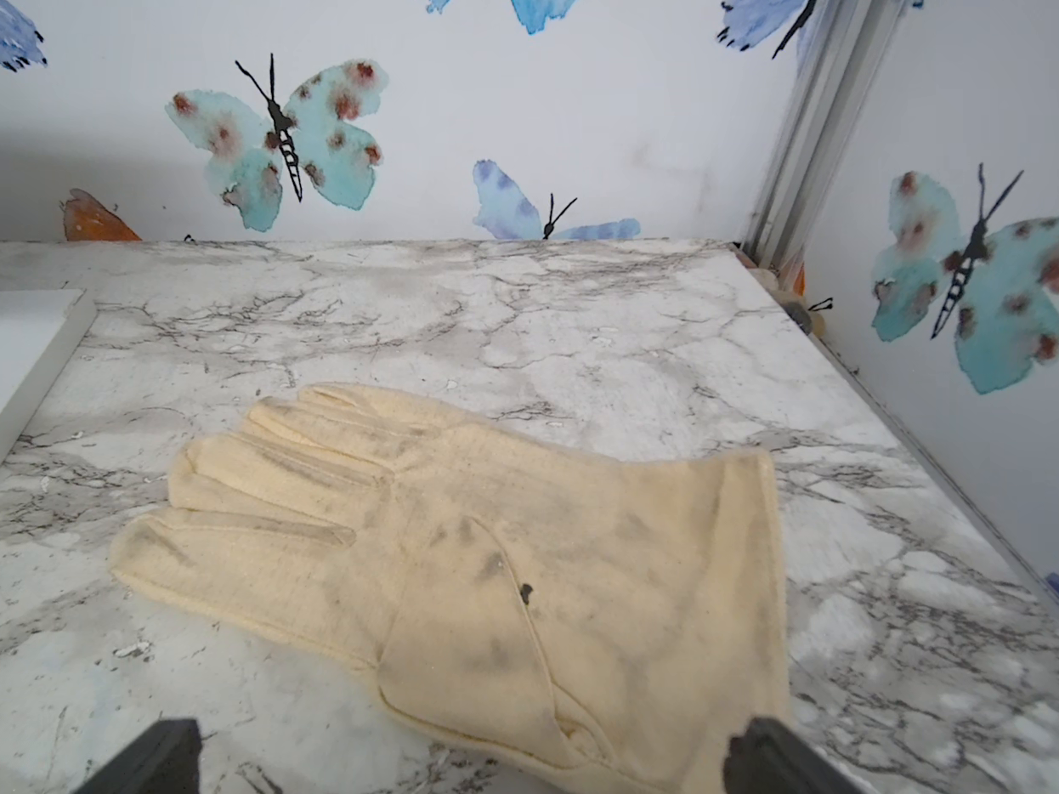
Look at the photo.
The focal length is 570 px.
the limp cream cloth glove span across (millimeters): 129
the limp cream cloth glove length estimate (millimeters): 236
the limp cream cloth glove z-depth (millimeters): 208
